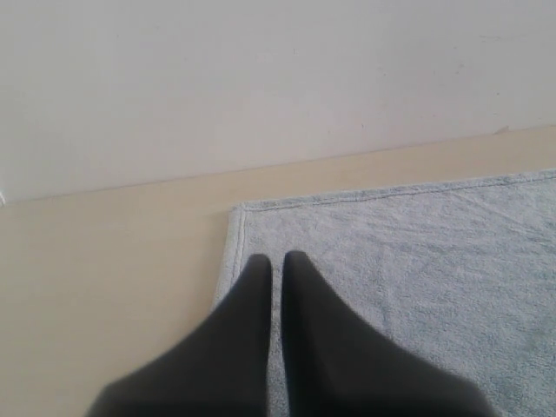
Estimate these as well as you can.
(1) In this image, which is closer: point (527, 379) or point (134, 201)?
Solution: point (527, 379)
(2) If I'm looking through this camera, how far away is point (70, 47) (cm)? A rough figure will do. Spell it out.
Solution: fifty-nine centimetres
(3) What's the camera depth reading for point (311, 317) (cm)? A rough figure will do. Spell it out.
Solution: eight centimetres
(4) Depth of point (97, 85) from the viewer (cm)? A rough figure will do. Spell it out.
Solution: sixty-two centimetres
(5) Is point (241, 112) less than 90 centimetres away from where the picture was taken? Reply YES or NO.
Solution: YES
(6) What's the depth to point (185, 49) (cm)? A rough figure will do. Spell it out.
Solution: sixty centimetres
